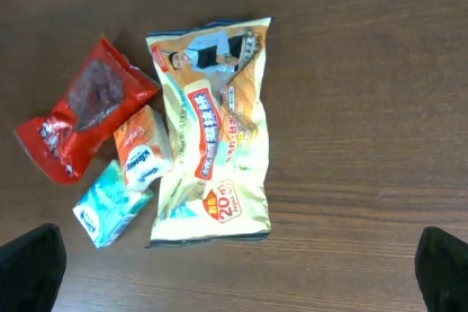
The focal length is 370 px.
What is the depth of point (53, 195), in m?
0.430
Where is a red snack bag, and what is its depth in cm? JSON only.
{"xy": [110, 90], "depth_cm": 39.2}
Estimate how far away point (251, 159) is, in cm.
33.6
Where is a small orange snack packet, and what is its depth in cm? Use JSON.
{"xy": [141, 135], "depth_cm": 35.4}
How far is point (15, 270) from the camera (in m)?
0.075
